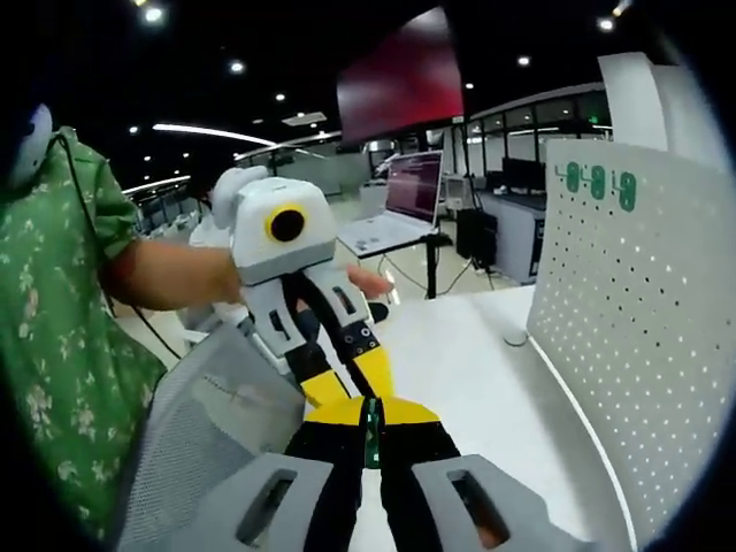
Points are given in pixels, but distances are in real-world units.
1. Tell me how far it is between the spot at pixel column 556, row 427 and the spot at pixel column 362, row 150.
230.1 inches
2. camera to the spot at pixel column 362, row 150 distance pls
197.4 inches
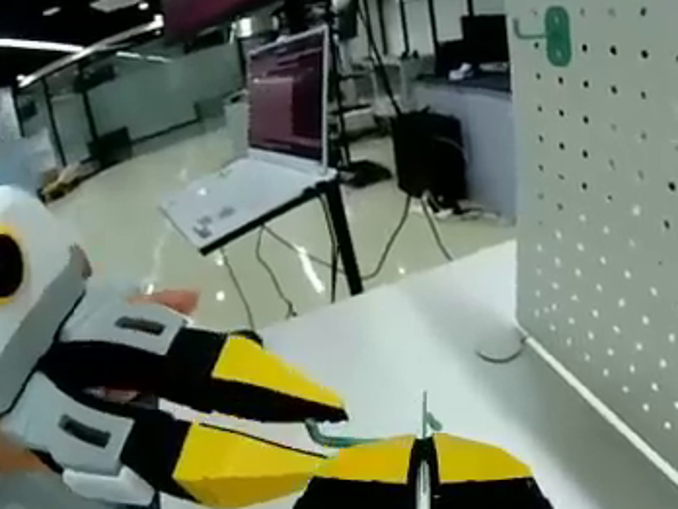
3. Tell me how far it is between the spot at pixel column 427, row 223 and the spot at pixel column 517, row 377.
84.4 inches
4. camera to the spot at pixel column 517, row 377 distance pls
14.7 inches
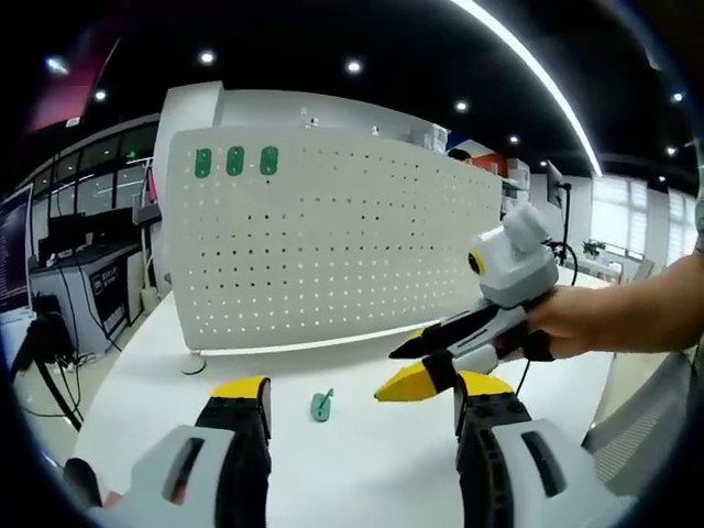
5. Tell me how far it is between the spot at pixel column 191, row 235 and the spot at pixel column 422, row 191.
15.8 inches
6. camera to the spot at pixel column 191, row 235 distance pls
10.9 inches
